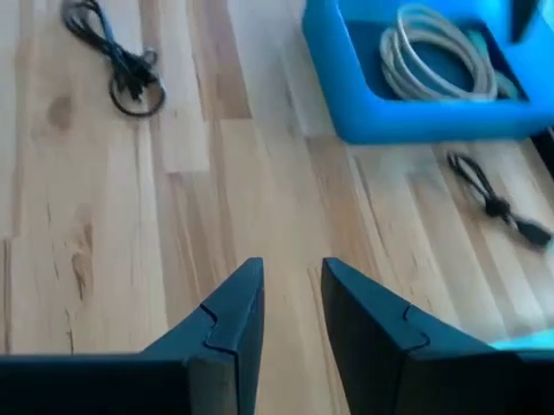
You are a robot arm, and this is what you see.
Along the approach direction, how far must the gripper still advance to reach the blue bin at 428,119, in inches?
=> 9.0 in
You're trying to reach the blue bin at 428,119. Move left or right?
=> Right
